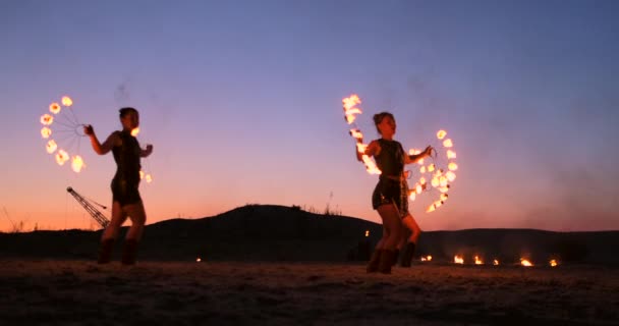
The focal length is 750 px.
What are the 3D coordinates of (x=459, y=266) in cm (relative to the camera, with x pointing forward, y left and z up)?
(1301, -261, -179)

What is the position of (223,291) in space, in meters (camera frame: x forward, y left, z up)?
(6.64, 0.76, -1.14)

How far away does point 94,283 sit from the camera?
6930 mm

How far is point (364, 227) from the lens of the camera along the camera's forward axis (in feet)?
88.0

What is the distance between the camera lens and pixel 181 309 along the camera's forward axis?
222 inches

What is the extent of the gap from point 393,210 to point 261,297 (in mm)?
4507

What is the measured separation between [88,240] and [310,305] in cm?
1508

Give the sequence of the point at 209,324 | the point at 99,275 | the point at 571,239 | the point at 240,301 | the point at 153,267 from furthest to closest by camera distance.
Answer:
the point at 571,239 → the point at 153,267 → the point at 99,275 → the point at 240,301 → the point at 209,324

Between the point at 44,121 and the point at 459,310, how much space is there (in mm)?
7487

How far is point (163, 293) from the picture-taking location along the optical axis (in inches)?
251

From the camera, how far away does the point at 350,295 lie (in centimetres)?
679

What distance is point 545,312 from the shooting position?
6.19 meters

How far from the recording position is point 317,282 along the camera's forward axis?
7.82 metres

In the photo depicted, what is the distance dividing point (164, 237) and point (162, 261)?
8.15 meters

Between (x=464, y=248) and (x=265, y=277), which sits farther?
(x=464, y=248)

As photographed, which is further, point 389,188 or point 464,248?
point 464,248

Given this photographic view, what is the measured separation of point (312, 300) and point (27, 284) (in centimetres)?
255

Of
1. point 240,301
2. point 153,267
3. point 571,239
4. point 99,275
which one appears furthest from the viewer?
point 571,239

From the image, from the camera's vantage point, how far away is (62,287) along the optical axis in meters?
6.53

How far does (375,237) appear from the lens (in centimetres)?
2525

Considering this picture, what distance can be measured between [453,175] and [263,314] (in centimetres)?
792

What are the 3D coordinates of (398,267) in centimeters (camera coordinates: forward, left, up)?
(1213, -144, -169)

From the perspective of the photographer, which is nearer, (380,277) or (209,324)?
(209,324)
